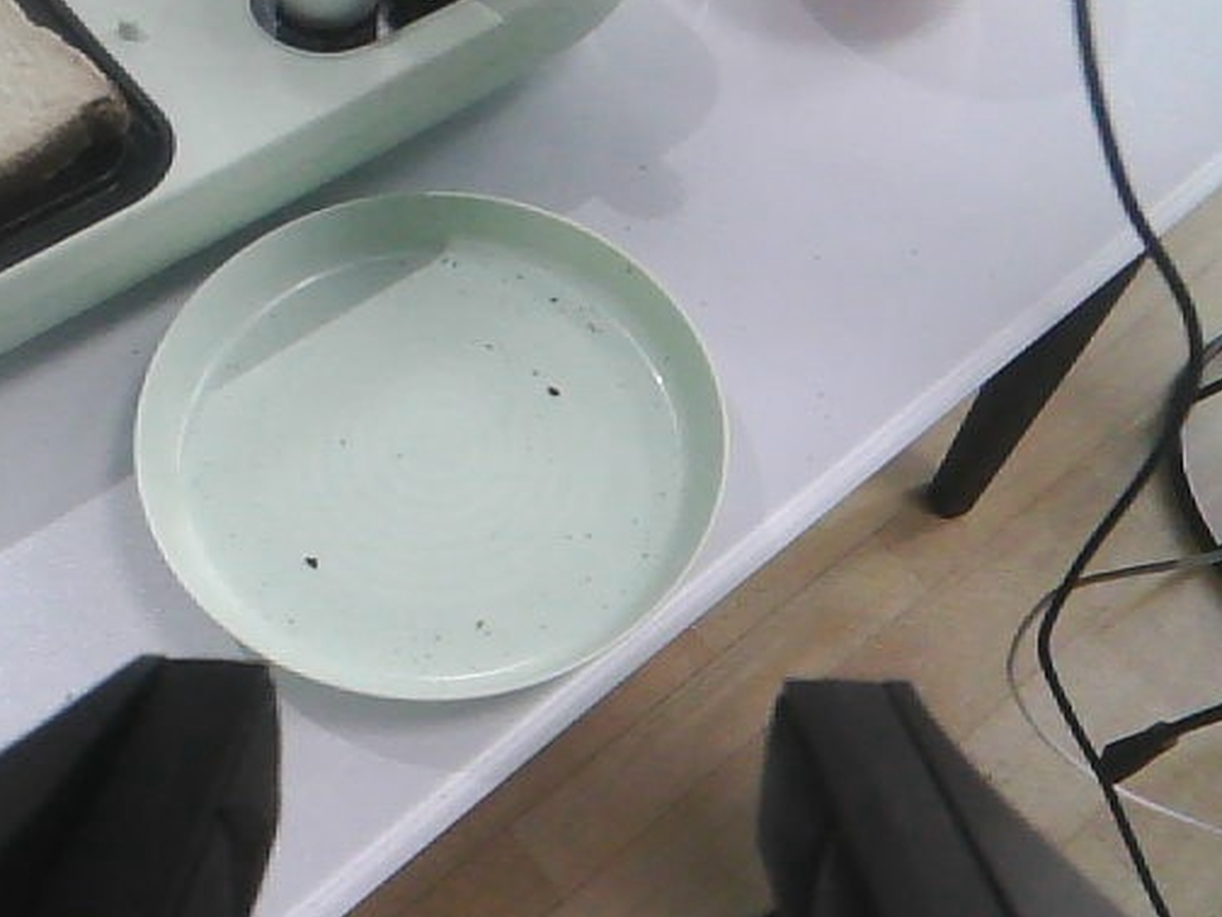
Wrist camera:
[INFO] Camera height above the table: 0.34 meters
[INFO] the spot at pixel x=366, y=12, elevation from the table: 0.06 meters
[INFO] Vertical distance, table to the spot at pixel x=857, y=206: 0.00 meters
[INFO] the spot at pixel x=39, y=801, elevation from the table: 0.26 meters
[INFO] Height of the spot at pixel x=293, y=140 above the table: 0.06 meters
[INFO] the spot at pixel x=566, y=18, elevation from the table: 0.04 meters
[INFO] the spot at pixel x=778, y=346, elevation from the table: 0.00 meters
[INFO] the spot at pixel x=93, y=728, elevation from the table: 0.25 meters
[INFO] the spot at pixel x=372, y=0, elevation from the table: 0.07 meters
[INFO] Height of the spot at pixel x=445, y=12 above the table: 0.06 meters
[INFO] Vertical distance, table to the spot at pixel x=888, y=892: 0.26 meters
